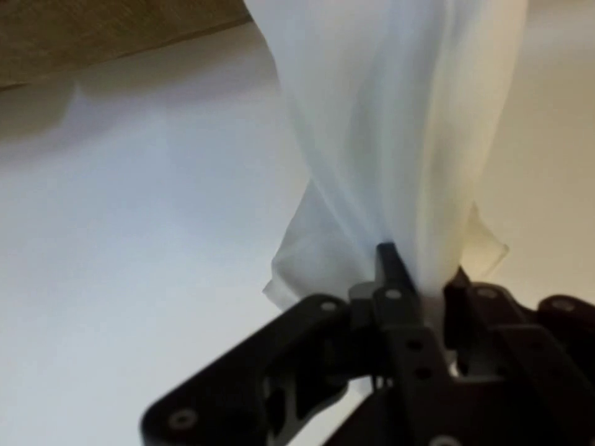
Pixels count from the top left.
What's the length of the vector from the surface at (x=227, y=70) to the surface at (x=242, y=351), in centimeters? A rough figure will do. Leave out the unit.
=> 37
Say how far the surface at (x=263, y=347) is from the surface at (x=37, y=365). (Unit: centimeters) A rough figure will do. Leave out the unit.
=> 47
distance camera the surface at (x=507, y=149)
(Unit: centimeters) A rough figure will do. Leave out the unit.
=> 38
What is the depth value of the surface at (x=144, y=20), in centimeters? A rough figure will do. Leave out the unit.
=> 31
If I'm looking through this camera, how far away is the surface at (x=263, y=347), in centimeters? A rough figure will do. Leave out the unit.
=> 10
